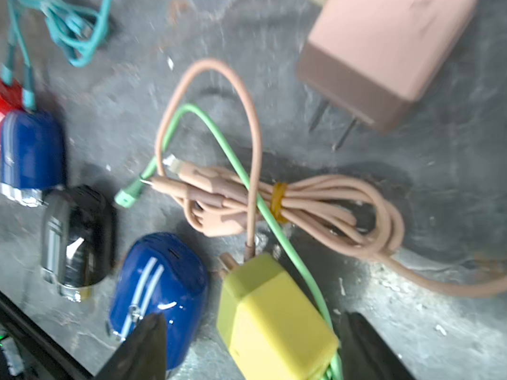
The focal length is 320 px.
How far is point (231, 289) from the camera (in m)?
0.127
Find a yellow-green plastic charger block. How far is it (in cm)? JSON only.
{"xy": [279, 339], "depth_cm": 11.4}
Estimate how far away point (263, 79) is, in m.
0.154
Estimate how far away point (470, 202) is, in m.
0.113
